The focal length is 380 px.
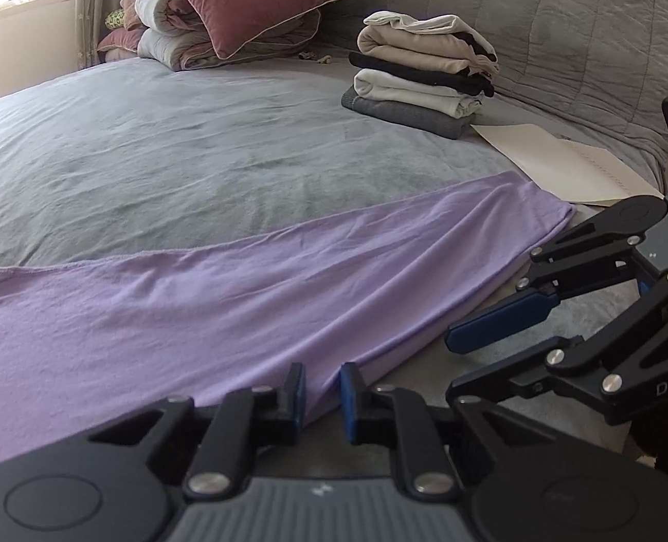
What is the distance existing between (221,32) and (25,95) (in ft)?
2.288

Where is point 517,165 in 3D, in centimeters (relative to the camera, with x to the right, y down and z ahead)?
(23.3, -13.5, 43.9)

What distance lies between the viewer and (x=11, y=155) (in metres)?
0.402

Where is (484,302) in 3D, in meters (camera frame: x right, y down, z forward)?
(0.095, 0.019, 0.230)

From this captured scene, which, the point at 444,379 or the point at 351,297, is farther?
the point at 351,297

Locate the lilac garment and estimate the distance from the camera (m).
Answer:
(202, 299), 0.206 m

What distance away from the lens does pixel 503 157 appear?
465mm

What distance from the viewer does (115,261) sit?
0.729 feet

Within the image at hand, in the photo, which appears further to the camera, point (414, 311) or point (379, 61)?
point (379, 61)

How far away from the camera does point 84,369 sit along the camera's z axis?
15.7 centimetres

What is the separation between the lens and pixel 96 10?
1.537 meters

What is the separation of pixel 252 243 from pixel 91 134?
400 mm

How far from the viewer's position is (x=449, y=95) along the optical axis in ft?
1.636

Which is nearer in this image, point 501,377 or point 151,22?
point 501,377

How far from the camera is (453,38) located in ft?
1.492

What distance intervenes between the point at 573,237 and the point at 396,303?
11.0 centimetres

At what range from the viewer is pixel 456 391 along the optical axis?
0.148 meters

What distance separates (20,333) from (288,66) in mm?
910
